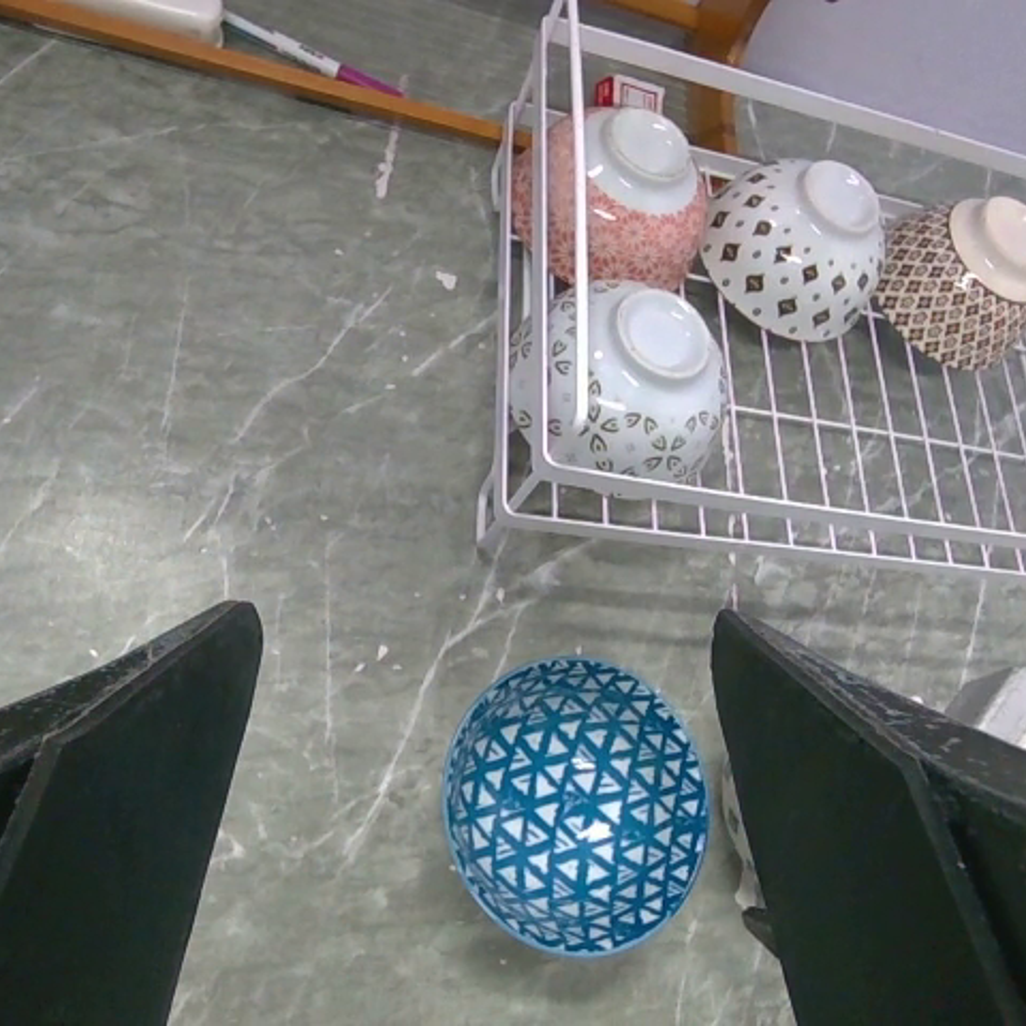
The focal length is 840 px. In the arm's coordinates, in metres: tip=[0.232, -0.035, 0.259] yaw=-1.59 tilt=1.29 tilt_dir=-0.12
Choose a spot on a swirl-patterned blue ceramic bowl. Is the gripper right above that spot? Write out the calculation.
Swirl-patterned blue ceramic bowl: pixel (573, 779)
Going straight down, the gripper lands at: (320, 771)
Error right in the picture ~ 0.107 m
Error up in the picture ~ -0.003 m
Picture right, in the arm's axes = (cos(yaw), sin(yaw)) = (cos(-1.59), sin(-1.59)) = (-0.019, -1.000)
Picture up, in the arm's axes = (-sin(yaw), cos(yaw)) = (1.000, -0.019)
Move = error right * picture right + error up * picture up = 0.107 * (-0.019, -1.000) + (-0.003) * (1.000, -0.019) = (-0.005, -0.107) m
Goal = tip + move = (0.232, -0.035) + (-0.005, -0.107) = (0.227, -0.142) m
Distance to move = sqrt((-0.005)**2 + (-0.107)**2) = 0.107 m
Lined up (within 0.02 m)? 0.107 >= 0.02, so no
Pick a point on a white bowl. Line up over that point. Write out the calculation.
White bowl: pixel (794, 251)
Going straight down, the gripper lands at: (320, 771)
Error right in the picture ~ 0.222 m
Error up in the picture ~ 0.271 m
Picture right, in the arm's axes = (cos(yaw), sin(yaw)) = (cos(-1.59), sin(-1.59)) = (-0.019, -1.000)
Picture up, in the arm's axes = (-sin(yaw), cos(yaw)) = (1.000, -0.019)
Move = error right * picture right + error up * picture up = 0.222 * (-0.019, -1.000) + 0.271 * (1.000, -0.019) = (0.267, -0.227) m
Goal = tip + move = (0.232, -0.035) + (0.267, -0.227) = (0.499, -0.262) m
Distance to move = sqrt(0.267**2 + (-0.227)**2) = 0.350 m
Lined up already (within 0.02 m)? 0.350 >= 0.02, so no
